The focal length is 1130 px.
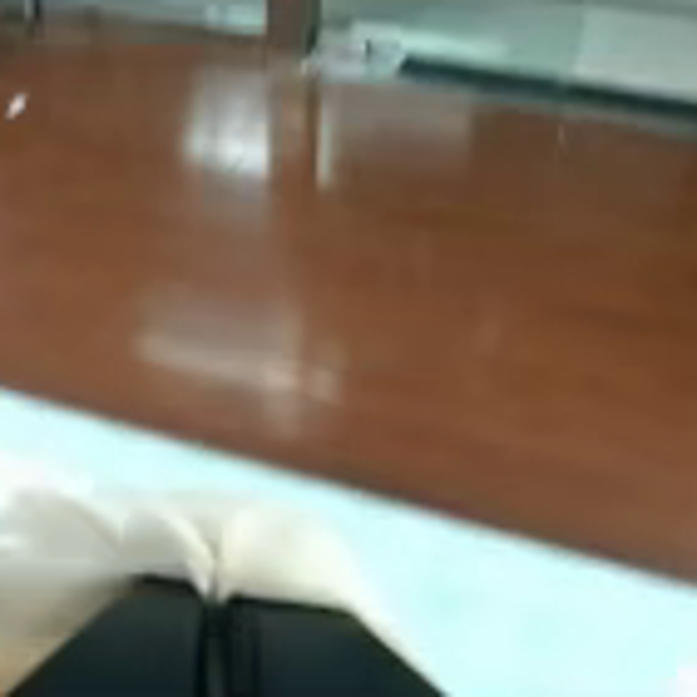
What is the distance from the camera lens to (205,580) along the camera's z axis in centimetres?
17.1

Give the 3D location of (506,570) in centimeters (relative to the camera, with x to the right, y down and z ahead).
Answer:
(12.2, 17.4, 90.7)

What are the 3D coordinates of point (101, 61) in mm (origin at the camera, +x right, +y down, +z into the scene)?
(-435, -508, 1963)

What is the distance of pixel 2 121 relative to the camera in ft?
5.896

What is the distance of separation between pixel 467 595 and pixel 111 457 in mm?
337

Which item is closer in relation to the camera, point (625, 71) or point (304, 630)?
point (304, 630)

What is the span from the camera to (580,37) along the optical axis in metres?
1.981

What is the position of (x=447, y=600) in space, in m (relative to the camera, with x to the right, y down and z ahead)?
(0.074, 0.192, 0.880)

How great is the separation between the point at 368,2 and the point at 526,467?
3.713 ft

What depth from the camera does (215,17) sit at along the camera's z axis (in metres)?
2.155

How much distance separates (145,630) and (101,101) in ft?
5.926

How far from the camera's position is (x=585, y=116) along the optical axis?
1.847 meters

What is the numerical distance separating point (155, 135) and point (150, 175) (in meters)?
0.123

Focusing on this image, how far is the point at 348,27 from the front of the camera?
2075 mm

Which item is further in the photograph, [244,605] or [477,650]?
[477,650]

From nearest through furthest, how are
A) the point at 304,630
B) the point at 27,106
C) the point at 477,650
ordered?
the point at 304,630 → the point at 477,650 → the point at 27,106

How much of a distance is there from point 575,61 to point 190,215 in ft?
2.656

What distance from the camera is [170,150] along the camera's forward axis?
1733mm

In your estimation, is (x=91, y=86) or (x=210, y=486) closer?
(x=210, y=486)

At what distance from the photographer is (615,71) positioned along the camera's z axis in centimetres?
201.0

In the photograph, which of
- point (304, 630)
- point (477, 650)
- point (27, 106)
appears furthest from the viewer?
point (27, 106)

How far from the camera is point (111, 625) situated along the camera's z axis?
0.149m

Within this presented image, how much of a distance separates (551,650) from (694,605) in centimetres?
12.3
